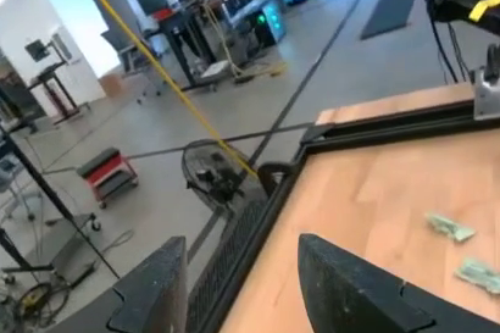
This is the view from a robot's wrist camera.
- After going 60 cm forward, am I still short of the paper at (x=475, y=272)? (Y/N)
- N
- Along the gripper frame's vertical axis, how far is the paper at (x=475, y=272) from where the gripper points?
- down 18.2 cm
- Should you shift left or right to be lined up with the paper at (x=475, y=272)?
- right
